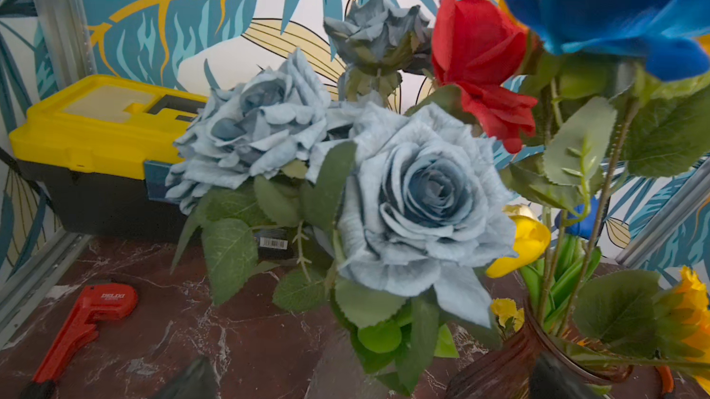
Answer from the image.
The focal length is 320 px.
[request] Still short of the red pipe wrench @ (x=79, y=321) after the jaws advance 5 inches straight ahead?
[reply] Yes
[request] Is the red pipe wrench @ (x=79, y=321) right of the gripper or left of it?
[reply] Left
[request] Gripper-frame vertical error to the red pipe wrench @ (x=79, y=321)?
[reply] Down 8.2 inches
